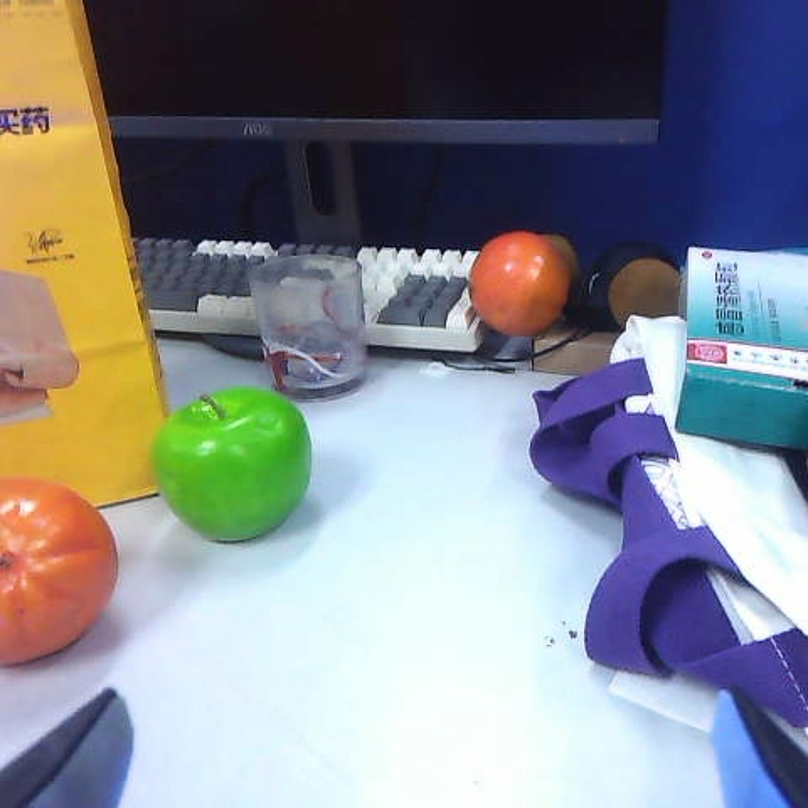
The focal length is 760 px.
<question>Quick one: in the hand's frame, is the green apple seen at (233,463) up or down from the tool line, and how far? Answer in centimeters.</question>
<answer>The up/down move of the end effector in its own frame that lines it up with the green apple seen at (233,463) is 14.1 centimeters down.</answer>
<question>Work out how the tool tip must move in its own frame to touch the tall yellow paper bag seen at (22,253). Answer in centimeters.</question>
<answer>You'd move 23.1 centimeters left, 5.5 centimeters down and 29.6 centimeters forward.</answer>
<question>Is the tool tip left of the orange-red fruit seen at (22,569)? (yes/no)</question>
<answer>No.</answer>
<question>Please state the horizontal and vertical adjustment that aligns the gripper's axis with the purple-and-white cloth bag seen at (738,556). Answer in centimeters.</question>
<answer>Go 10.3 centimeters right and 13.2 centimeters down.</answer>
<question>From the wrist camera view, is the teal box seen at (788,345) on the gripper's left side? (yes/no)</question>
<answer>No.</answer>
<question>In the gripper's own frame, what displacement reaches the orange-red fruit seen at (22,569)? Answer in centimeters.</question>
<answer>The fingertips will meet the orange-red fruit seen at (22,569) after a gripper-frame move of 18.1 centimeters left, 13.4 centimeters down and 15.9 centimeters forward.</answer>
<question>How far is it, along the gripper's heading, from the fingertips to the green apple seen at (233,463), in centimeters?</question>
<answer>Still 24.0 centimeters.</answer>
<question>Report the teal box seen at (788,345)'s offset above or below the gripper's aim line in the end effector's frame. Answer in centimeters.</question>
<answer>The up/down offset of the teal box seen at (788,345) from the tool axis, in the gripper frame, is 9.2 centimeters down.</answer>
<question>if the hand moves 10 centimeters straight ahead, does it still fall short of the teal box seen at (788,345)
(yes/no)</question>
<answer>Yes.</answer>
